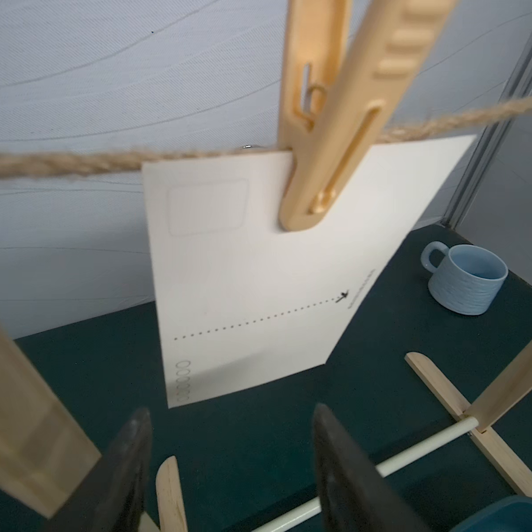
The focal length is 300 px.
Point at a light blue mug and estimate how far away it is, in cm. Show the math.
Location: (470, 275)
Edge pixels: (445, 307), (472, 245)
Apparent size = √((472 - 445)² + (307 - 245)²) = 68 px
True size ≈ 12.2 cm
Depth = focal length · true size / apparent size = 300 · 12.2 / 68 = 53.8 cm
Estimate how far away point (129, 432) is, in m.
0.081
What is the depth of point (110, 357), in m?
0.515
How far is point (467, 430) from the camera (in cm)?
39.9
